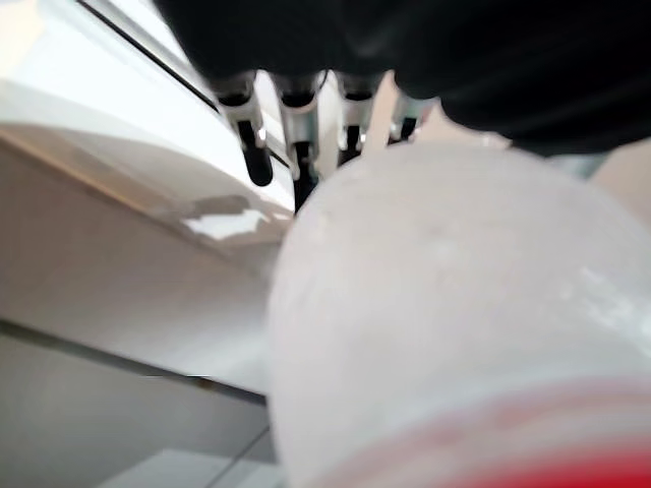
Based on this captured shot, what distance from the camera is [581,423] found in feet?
0.353

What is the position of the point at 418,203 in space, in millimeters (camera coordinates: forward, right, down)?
(137, 37, -25)

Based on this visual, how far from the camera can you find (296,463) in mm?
133

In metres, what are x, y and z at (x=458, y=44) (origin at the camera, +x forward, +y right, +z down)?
(0.069, 0.027, -0.047)

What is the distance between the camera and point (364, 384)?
120 millimetres

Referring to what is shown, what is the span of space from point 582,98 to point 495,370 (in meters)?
0.090

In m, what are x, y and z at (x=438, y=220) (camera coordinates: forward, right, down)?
(0.131, 0.044, -0.017)

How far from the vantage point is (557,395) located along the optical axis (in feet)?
0.369

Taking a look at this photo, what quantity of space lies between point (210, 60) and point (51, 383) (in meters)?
0.147

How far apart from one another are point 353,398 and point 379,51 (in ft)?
0.368

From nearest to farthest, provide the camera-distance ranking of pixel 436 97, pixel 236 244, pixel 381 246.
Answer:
pixel 436 97
pixel 381 246
pixel 236 244

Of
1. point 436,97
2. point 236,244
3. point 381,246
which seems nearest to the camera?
point 436,97

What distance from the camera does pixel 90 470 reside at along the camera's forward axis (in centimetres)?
14.0

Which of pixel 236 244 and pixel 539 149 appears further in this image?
pixel 236 244

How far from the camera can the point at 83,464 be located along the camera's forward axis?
0.458 ft

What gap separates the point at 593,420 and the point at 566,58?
0.112 metres

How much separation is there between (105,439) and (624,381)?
0.213 meters

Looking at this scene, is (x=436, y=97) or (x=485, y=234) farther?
(x=485, y=234)

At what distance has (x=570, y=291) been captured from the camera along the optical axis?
0.128 meters

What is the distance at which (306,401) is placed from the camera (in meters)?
0.135

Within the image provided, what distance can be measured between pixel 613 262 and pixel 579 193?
0.038 m

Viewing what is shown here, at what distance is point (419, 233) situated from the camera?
0.425 ft
